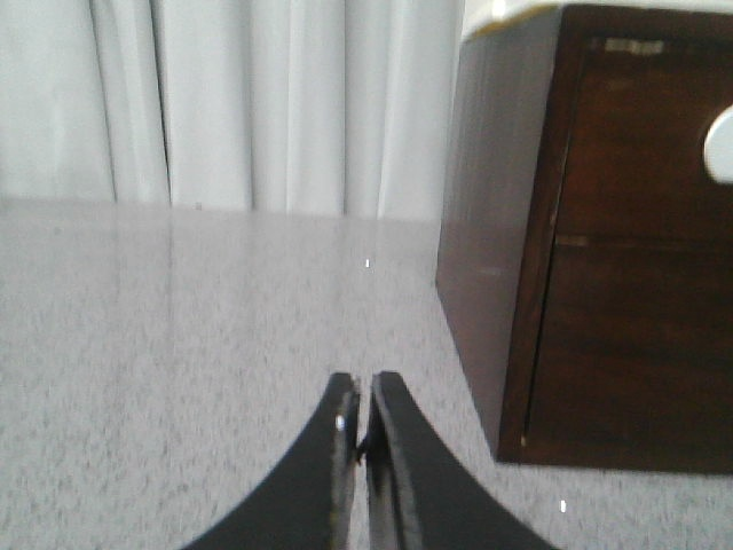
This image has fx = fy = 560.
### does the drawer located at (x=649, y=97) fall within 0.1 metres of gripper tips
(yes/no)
no

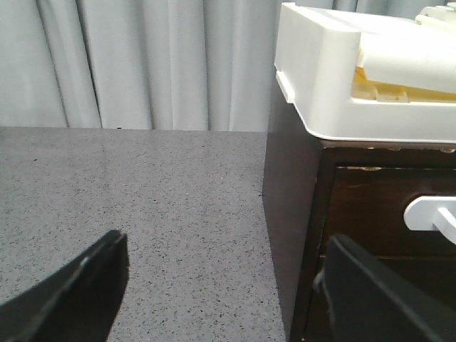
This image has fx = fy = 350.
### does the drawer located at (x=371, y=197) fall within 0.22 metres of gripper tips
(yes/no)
yes

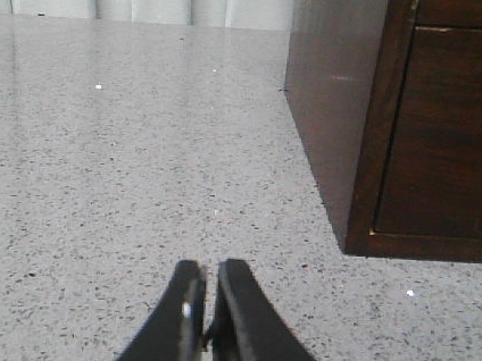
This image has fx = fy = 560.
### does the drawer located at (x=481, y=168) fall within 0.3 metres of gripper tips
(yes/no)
yes

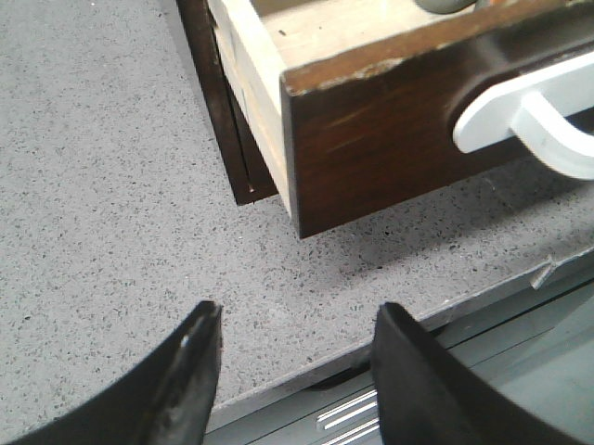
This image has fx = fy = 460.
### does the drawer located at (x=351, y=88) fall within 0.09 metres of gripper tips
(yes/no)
yes

